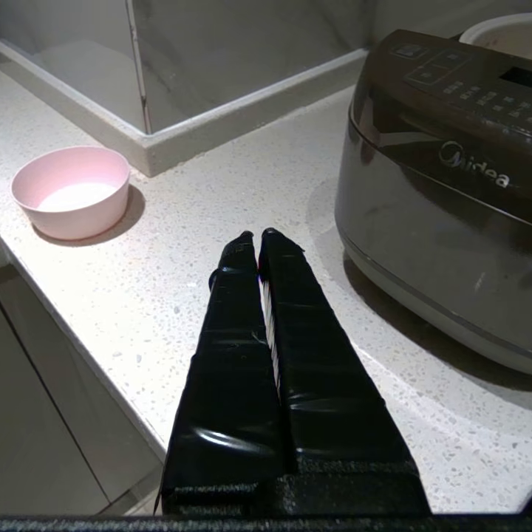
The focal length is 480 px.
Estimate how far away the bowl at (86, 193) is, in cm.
50.5
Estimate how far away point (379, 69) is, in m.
0.307
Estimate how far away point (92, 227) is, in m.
0.469
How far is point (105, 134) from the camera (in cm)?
60.0
